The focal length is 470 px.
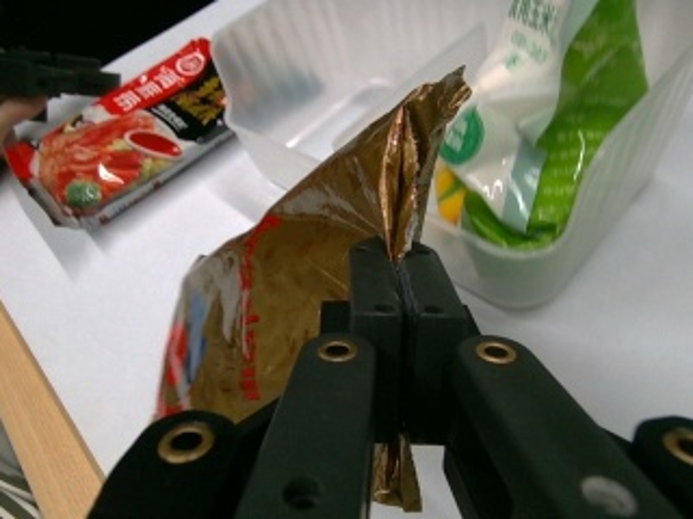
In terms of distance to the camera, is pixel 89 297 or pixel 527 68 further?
pixel 89 297

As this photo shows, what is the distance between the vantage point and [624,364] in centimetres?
19.0

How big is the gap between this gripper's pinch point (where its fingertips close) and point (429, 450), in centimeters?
10.4

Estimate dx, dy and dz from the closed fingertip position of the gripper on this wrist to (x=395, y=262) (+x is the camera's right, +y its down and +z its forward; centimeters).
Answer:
(0.2, -0.6, -0.5)

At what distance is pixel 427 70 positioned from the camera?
0.829ft

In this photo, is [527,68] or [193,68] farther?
[193,68]

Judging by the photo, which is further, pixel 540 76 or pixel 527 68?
pixel 527 68

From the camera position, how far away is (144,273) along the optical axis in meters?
0.30

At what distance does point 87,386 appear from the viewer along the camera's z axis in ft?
0.82

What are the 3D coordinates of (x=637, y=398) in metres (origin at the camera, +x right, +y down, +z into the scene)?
(0.113, 0.054, 0.181)

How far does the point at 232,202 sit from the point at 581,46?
235 millimetres

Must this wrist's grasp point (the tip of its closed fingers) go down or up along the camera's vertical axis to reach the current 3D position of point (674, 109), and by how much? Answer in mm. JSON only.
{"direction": "up", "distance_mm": 69}

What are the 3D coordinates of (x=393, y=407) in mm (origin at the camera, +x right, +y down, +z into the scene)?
(8, 26, 84)

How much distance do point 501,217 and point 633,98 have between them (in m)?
0.07

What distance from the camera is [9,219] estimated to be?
382 millimetres

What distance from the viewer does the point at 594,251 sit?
0.746ft

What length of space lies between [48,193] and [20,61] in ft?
0.46

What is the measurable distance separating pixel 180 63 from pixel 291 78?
0.16 meters

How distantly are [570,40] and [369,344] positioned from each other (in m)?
0.11

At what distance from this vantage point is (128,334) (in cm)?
26.8

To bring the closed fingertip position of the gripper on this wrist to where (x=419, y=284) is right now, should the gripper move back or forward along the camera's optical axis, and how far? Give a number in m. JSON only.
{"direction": "back", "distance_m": 0.022}

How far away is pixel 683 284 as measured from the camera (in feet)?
0.67

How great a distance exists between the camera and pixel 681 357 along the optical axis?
0.611 feet

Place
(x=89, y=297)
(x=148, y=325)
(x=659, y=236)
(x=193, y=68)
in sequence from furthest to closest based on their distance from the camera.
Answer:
(x=193, y=68)
(x=89, y=297)
(x=148, y=325)
(x=659, y=236)

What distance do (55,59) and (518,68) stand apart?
46.1 cm

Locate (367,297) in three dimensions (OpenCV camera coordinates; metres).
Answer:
(0.004, 0.007, 0.086)

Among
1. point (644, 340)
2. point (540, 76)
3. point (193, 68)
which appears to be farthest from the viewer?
point (193, 68)
